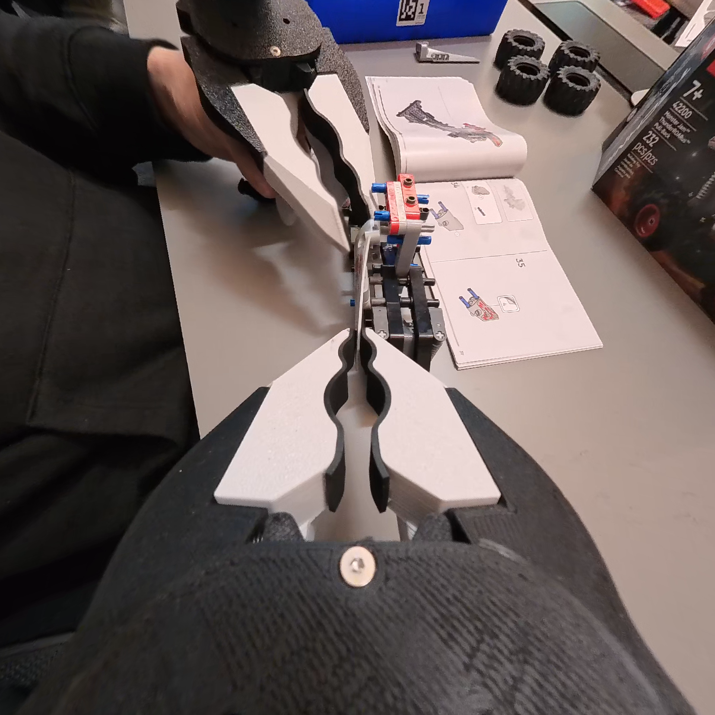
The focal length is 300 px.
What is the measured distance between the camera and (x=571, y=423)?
0.217 meters

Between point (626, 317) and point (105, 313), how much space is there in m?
0.408

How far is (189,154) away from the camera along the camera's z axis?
25.6cm

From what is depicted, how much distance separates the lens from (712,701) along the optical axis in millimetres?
162

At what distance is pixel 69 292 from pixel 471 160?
34.7 cm

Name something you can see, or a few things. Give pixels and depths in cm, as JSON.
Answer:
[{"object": "grey panel", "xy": [361, 270], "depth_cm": 15.7}]

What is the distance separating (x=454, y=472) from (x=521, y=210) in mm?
313

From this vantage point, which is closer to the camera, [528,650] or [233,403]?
[528,650]

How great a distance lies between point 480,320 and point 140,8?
582 mm

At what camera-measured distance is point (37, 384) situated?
175 mm

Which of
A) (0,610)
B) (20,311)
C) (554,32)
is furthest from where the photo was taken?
(554,32)

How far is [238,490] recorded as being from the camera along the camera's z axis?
6.5cm

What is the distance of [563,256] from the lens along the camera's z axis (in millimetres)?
279

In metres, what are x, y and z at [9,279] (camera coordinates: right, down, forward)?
(-0.207, -0.046, 0.178)

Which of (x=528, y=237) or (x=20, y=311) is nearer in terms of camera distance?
(x=20, y=311)

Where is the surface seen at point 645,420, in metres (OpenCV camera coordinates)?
(0.213, 0.046, 0.222)

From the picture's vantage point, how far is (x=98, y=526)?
222 mm

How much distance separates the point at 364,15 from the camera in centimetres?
37.0
